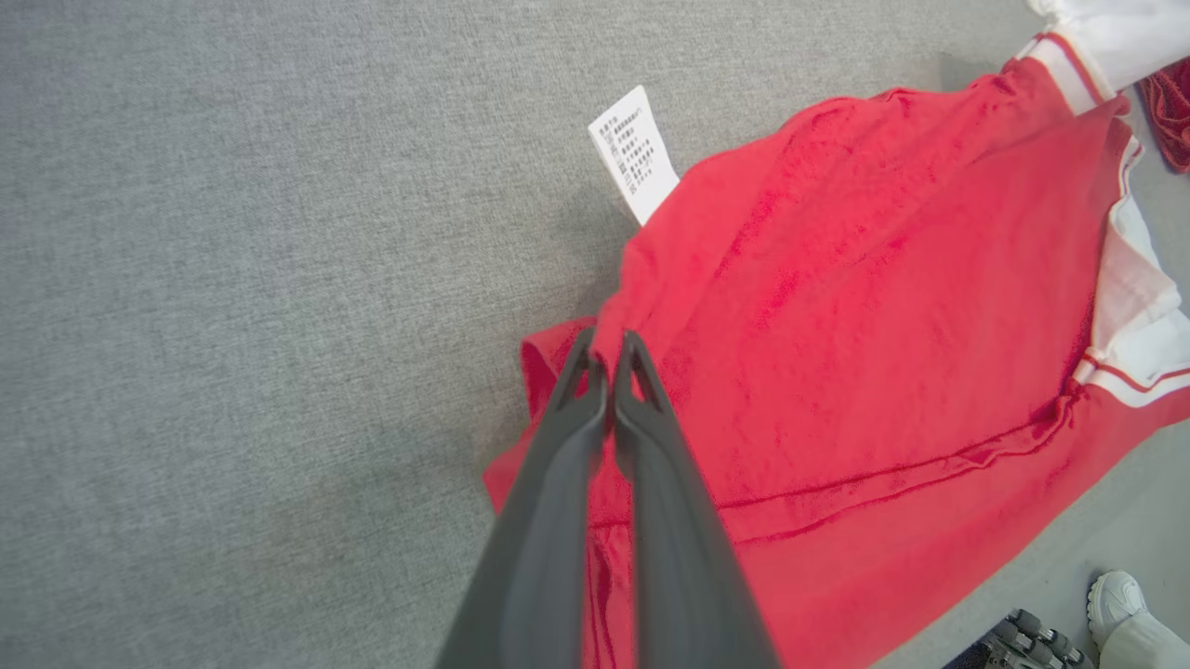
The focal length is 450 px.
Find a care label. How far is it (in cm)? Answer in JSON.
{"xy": [637, 153], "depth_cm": 13.6}
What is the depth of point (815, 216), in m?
0.194
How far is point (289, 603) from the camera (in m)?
0.129
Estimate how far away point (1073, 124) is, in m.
0.252
